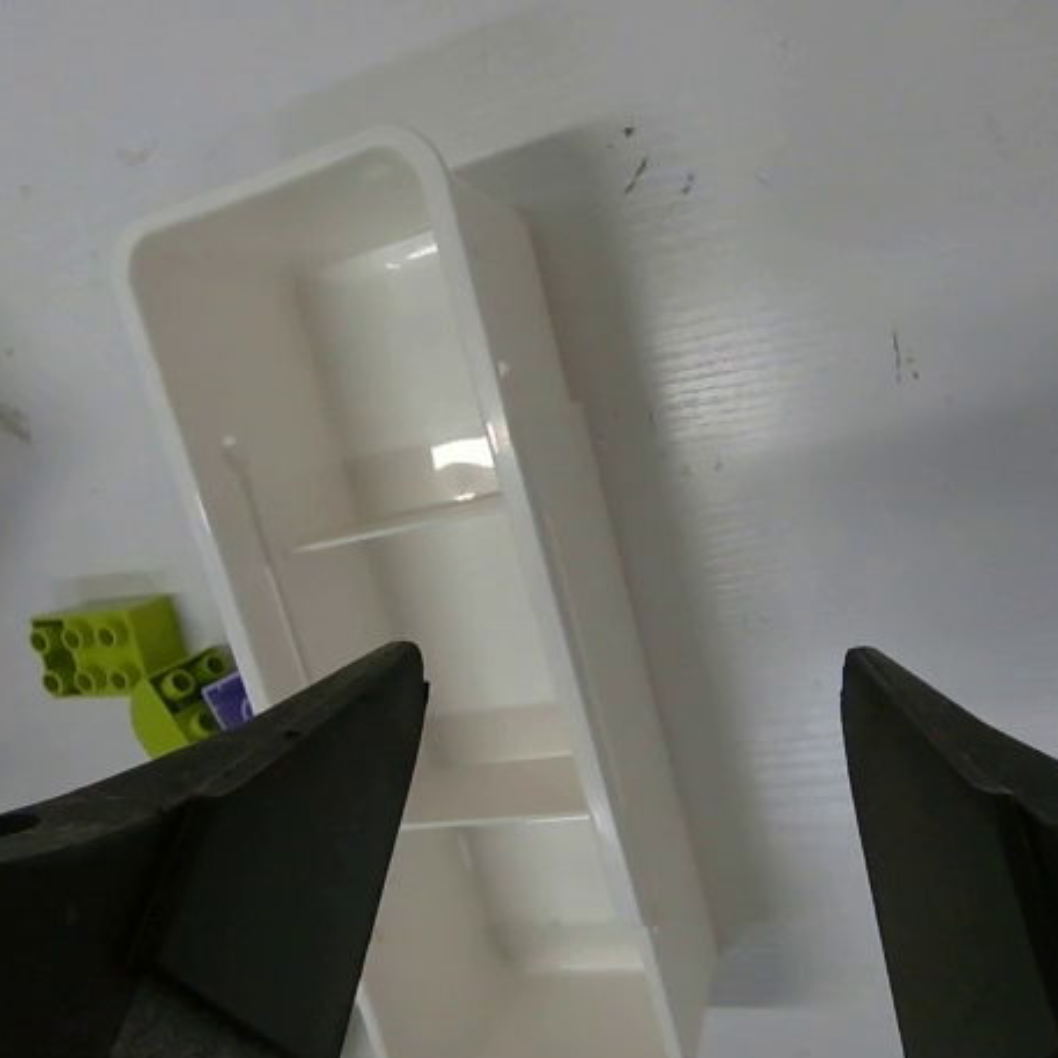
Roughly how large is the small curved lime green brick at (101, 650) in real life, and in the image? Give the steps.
Real size ≈ 5.2 cm
Edges: (43, 665), (178, 631)
Size in pixels = √((178 − 43)² + (665 − 631)²) = 139 px
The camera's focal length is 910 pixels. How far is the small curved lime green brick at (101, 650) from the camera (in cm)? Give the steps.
Depth = focal length × real size ÷ size in pixels = 910 × 5.2 ÷ 139 = 34.0 cm
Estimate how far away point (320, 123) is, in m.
0.27
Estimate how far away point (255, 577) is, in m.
0.25
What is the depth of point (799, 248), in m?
0.24
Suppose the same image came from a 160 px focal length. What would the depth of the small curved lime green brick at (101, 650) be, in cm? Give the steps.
Depth = focal length × real size ÷ size in pixels = 160 × 5.2 ÷ 139 = 6.0 cm
